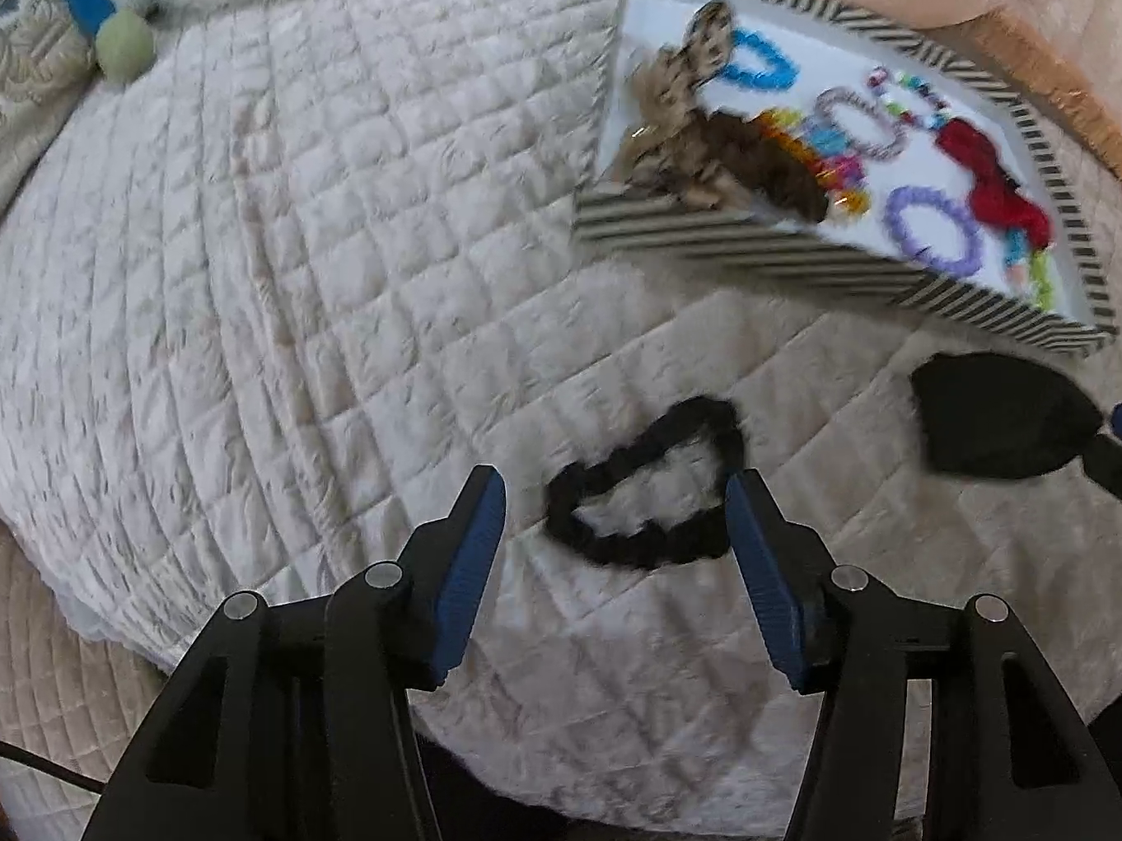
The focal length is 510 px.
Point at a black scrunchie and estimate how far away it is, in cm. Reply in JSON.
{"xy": [699, 536], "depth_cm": 16.0}
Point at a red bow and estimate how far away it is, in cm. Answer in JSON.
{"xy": [997, 202], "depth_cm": 23.5}
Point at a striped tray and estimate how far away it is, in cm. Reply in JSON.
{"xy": [617, 221], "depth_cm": 18.4}
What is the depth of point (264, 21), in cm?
24.8
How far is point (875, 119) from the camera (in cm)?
26.1
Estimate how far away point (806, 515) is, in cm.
16.9
